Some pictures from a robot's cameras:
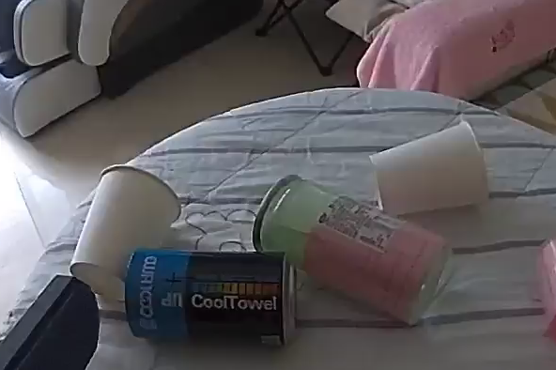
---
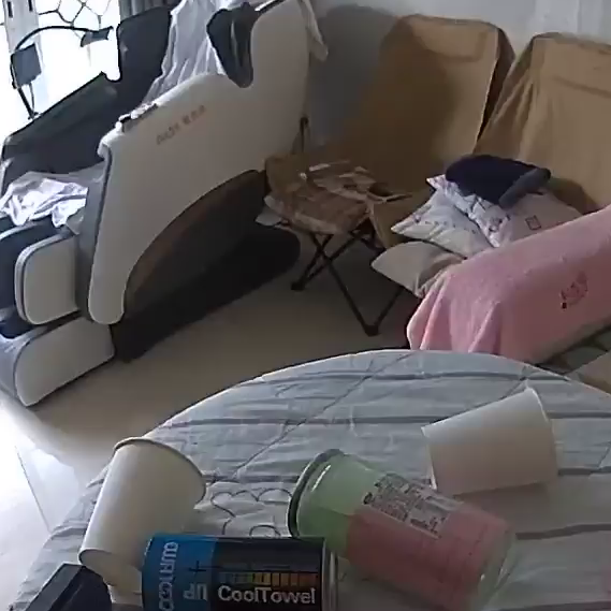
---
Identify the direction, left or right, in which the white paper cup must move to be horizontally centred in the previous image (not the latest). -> left
